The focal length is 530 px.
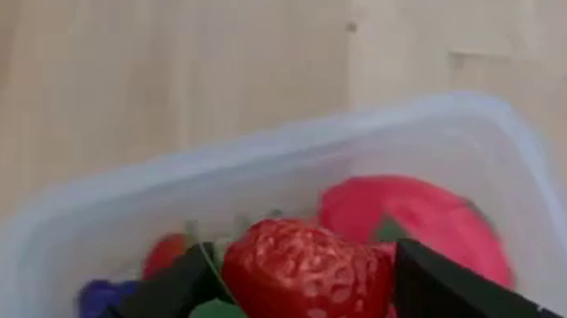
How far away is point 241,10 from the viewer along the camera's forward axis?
0.227 m

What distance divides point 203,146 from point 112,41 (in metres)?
0.058

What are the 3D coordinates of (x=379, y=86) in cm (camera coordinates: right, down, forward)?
(4.1, -3.1, 22.9)

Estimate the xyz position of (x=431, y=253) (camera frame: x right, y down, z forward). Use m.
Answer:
(0.027, 0.018, 0.098)

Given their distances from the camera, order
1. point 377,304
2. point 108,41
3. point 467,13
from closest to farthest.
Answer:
point 377,304
point 108,41
point 467,13

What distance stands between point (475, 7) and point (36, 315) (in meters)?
0.226

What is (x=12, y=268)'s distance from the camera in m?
0.131

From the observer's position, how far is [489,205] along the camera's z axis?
0.223 meters

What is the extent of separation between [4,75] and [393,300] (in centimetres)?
17.1

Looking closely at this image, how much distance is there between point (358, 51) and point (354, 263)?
15.9 centimetres

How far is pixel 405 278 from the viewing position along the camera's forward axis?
97 mm

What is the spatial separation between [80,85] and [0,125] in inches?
1.31

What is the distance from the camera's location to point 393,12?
24.3 centimetres

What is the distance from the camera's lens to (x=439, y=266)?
0.298 feet

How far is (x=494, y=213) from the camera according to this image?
8.75 inches

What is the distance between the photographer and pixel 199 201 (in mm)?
195

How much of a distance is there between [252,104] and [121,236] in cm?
7.4

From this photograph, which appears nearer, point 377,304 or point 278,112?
point 377,304

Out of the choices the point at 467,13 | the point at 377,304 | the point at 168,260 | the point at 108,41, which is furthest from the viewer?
the point at 467,13

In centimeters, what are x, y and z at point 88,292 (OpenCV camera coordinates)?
(-5.9, 4.1, 15.5)

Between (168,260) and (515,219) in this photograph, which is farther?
(515,219)

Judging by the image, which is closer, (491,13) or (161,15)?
(161,15)

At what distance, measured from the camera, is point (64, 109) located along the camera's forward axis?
198 millimetres
